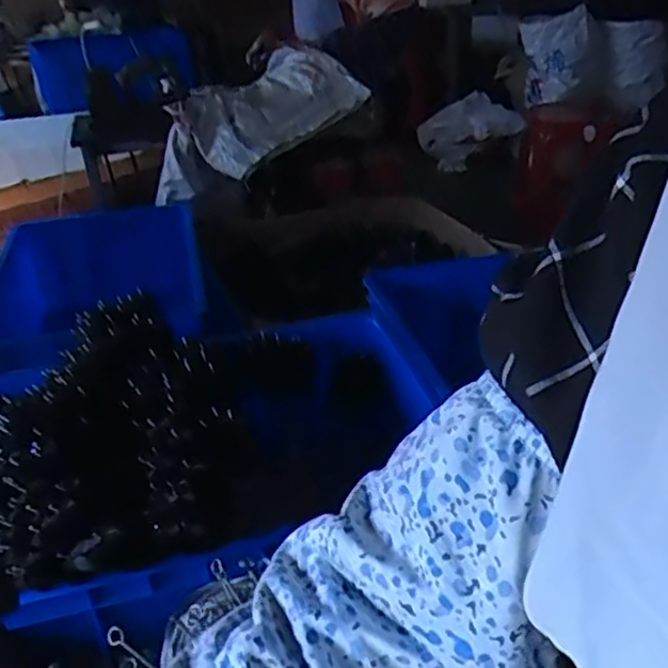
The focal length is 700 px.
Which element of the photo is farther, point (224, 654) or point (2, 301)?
point (2, 301)

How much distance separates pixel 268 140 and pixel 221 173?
0.138 metres

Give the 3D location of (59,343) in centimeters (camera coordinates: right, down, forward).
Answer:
(-43.3, 1.4, 110.4)

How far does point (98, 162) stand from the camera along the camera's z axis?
161.1 cm

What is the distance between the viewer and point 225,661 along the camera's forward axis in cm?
26.5

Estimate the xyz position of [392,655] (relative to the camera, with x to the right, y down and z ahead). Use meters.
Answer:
(0.022, 0.122, 0.266)

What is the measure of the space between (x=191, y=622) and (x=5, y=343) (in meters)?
0.734

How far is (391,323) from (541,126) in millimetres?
1831

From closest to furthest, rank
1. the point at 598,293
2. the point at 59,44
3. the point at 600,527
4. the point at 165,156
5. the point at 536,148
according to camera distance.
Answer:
the point at 600,527
the point at 598,293
the point at 165,156
the point at 59,44
the point at 536,148

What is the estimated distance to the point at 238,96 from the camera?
5.675ft

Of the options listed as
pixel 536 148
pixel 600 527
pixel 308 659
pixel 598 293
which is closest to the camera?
pixel 600 527

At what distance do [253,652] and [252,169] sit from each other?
1444mm

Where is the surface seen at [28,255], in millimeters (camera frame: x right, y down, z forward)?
(-639, -164, 1466)

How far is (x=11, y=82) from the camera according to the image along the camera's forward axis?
91.14 inches

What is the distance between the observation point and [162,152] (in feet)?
5.615

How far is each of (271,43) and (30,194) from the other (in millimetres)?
957

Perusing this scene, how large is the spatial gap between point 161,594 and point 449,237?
1203 millimetres

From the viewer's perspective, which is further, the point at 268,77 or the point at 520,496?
the point at 268,77

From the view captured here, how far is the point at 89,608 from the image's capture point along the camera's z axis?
0.645 meters

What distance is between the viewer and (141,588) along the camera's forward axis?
647 millimetres

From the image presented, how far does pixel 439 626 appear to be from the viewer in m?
0.247

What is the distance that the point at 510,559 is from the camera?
0.235 m
